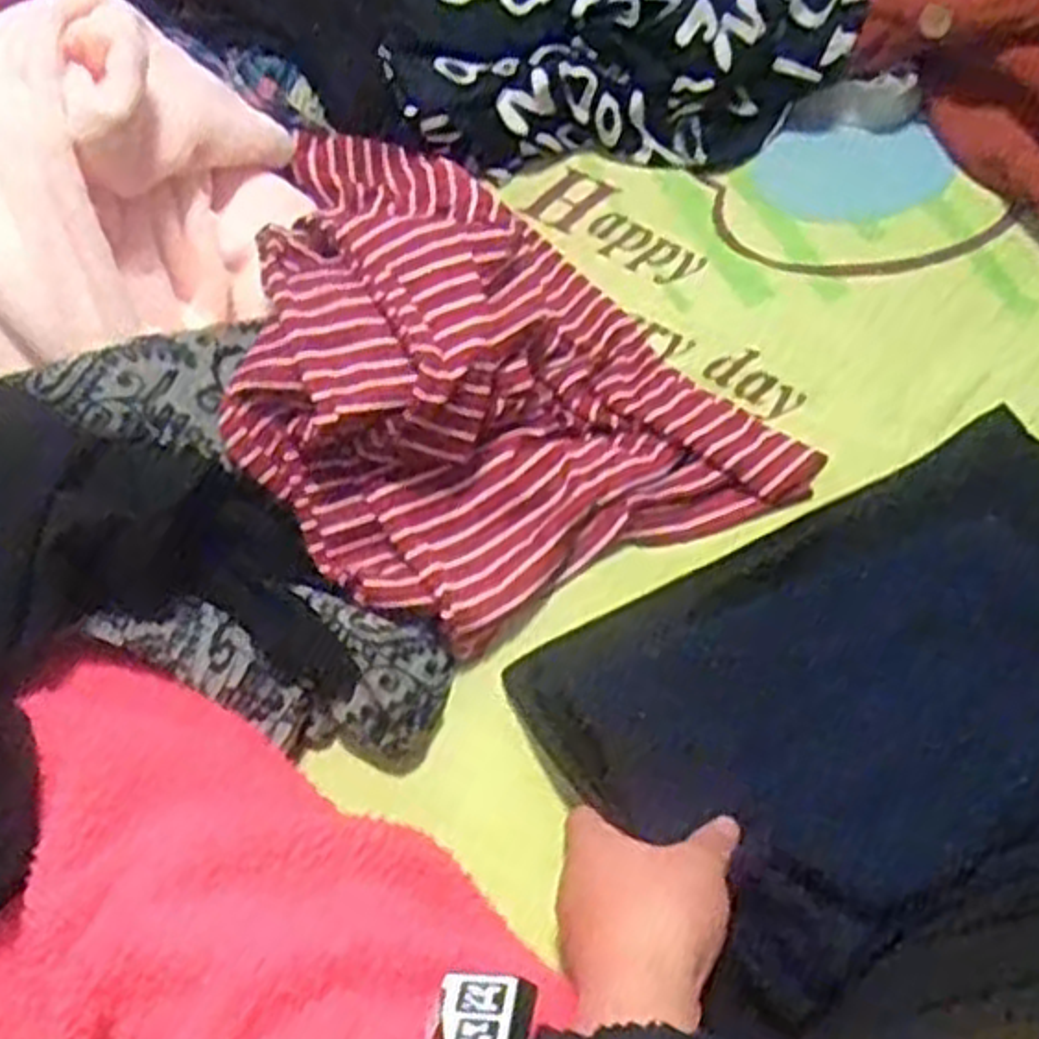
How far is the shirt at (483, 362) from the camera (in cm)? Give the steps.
Edge pixels: (299, 132), (771, 512)
Physical size ≈ 32.0 cm
Size in pixels = √((771 − 299)² + (512 − 132)²) = 606 px
Focal length ≈ 1190 px
Depth = focal length × physical size ÷ size in pixels = 1190 × 32.0 ÷ 606 = 62.8 cm
